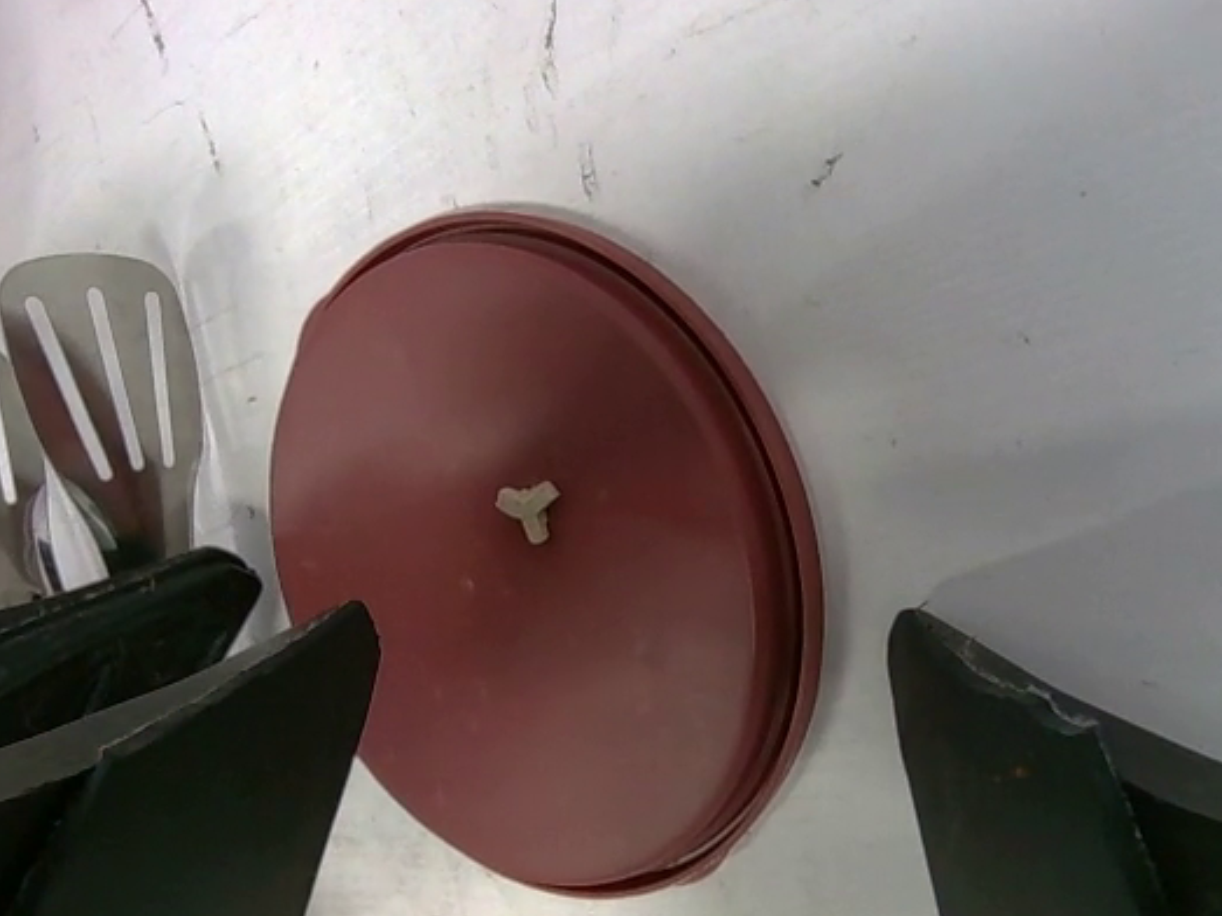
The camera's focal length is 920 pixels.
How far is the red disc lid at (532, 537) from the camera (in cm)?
18.2
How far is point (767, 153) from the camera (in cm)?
14.6
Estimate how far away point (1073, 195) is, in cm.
12.4
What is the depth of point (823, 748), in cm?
16.3
